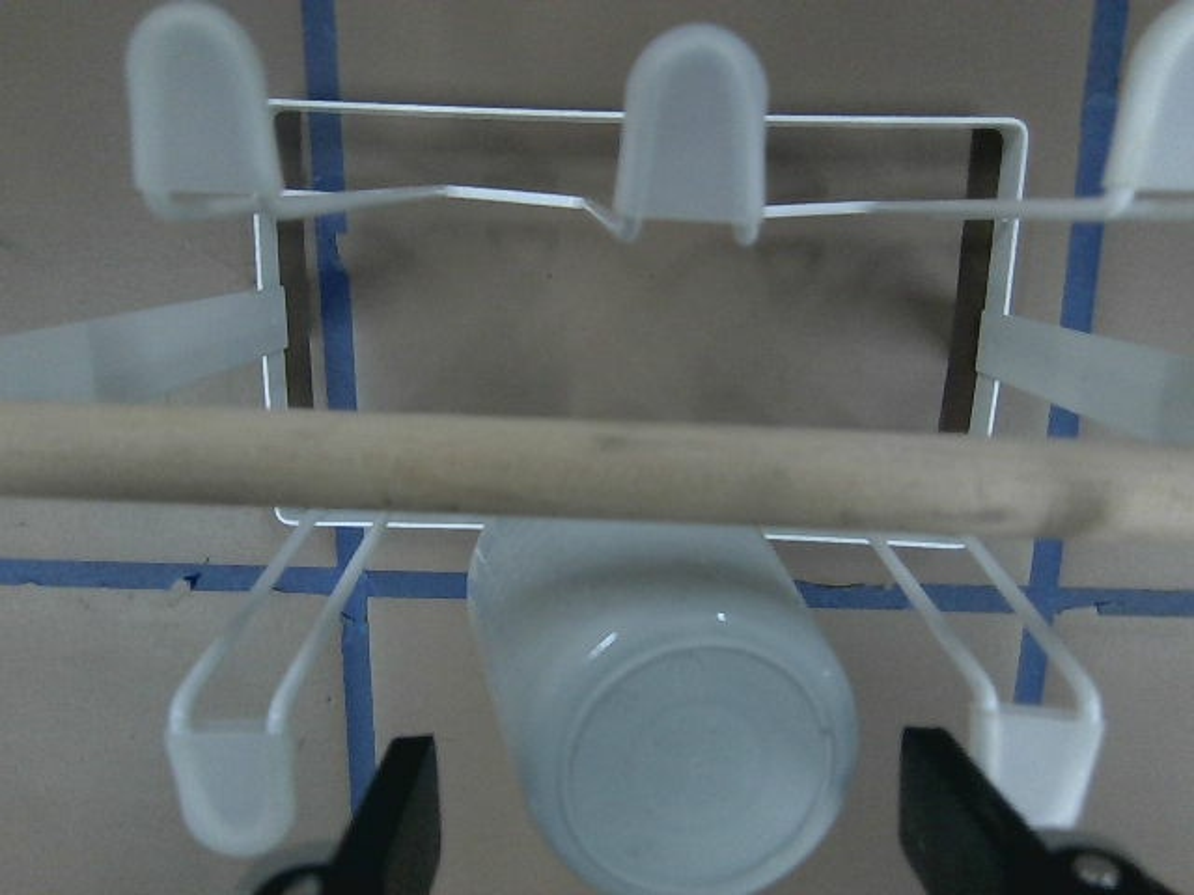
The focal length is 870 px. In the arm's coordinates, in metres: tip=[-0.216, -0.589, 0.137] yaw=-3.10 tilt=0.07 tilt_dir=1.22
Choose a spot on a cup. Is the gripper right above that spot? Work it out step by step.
Cup: pixel (661, 737)
Going straight down, the gripper lands at: (664, 759)
Error right in the picture ≈ -0.001 m
Error up in the picture ≈ 0.016 m
Picture right, in the arm's axes = (cos(yaw), sin(yaw)) = (cos(-3.10), sin(-3.10)) = (-0.999, -0.042)
Picture up, in the arm's axes = (-sin(yaw), cos(yaw)) = (0.042, -0.999)
Move = error right * picture right + error up * picture up = -0.001 * (-0.999, -0.042) + 0.016 * (0.042, -0.999) = (0.002, -0.016) m
New position = tip + move = (-0.216, -0.589) + (0.002, -0.016) = (-0.214, -0.605) m
Distance to move = sqrt(0.002^2 + (-0.016)^2) = 0.016 m
Lined up (within 0.02 m)? 0.016 < 0.02, so yes
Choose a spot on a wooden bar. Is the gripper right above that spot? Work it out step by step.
Wooden bar: pixel (558, 467)
Going straight down, the gripper lands at: (664, 759)
Error right in the picture ≈ -0.014 m
Error up in the picture ≈ 0.064 m
Picture right, in the arm's axes = (cos(yaw), sin(yaw)) = (cos(-3.10), sin(-3.10)) = (-0.999, -0.042)
Picture up, in the arm's axes = (-sin(yaw), cos(yaw)) = (0.042, -0.999)
Move = error right * picture right + error up * picture up = -0.014 * (-0.999, -0.042) + 0.064 * (0.042, -0.999) = (0.017, -0.063) m
New position = tip + move = (-0.216, -0.589) + (0.017, -0.063) = (-0.199, -0.652) m
Distance to move = sqrt(0.017^2 + (-0.063)^2) = 0.065 m
Lined up (within 0.02 m)? 0.065 >= 0.02, so no
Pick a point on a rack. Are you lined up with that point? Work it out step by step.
Rack: pixel (693, 112)
Going straight down, the gripper lands at: (664, 759)
Error right in the picture ≈ 0.004 m
Error up in the picture ≈ 0.109 m
Picture right, in the arm's axes = (cos(yaw), sin(yaw)) = (cos(-3.10), sin(-3.10)) = (-0.999, -0.042)
Picture up, in the arm's axes = (-sin(yaw), cos(yaw)) = (0.042, -0.999)
Move = error right * picture right + error up * picture up = 0.004 * (-0.999, -0.042) + 0.109 * (0.042, -0.999) = (0.001, -0.109) m
New position = tip + move = (-0.216, -0.589) + (0.001, -0.109) = (-0.215, -0.698) m
Distance to move = sqrt(0.001^2 + (-0.109)^2) = 0.109 m
Lined up (within 0.02 m)? 0.109 >= 0.02, so no
